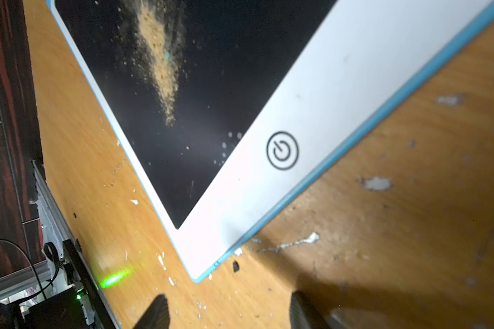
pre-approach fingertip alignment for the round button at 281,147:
2.1 cm to the right; 5.7 cm up
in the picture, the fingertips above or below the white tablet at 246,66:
below
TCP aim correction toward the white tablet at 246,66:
0.9 cm to the right; 8.1 cm up
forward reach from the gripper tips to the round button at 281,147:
1.8 cm
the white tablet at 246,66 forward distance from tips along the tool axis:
3.4 cm
